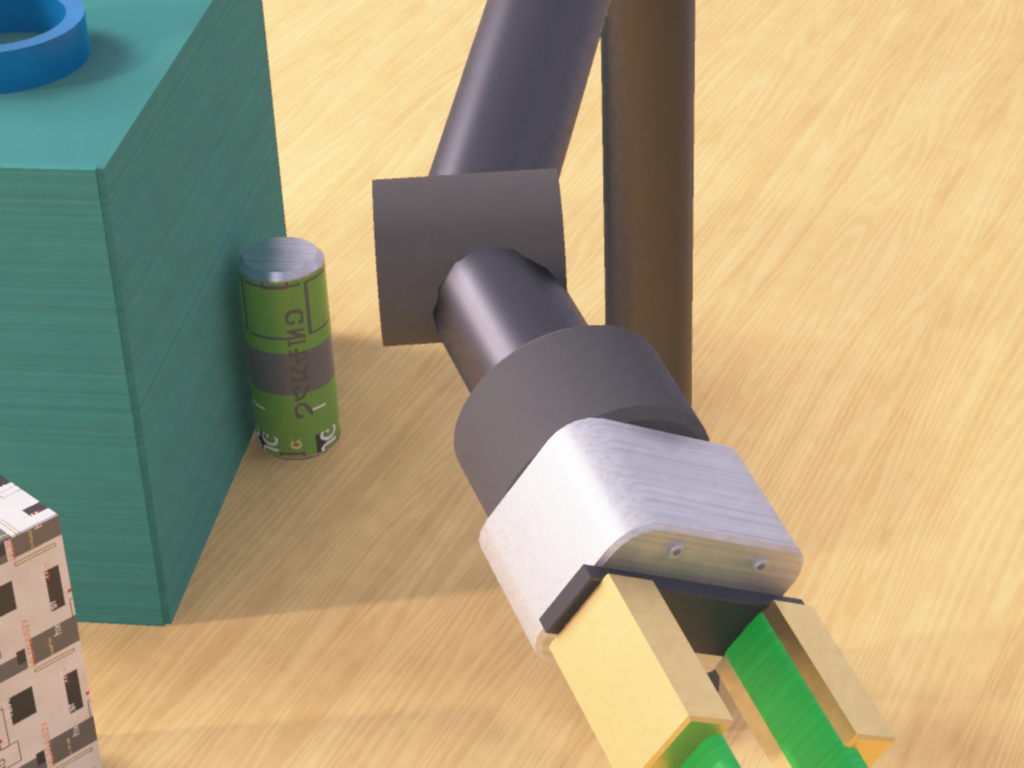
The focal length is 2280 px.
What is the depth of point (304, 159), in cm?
179.2
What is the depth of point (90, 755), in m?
1.146
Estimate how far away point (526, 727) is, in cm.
119.9
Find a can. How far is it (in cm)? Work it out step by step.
Pixel: (289, 347)
Opposite edges: (278, 237), (299, 459)
Size in pixels = √((299 − 278)² + (459 − 237)²) = 223 px
Real size ≈ 14.0 cm
Depth = focal length × real size ÷ size in pixels = 2280 × 14.0 ÷ 223 = 143.1 cm
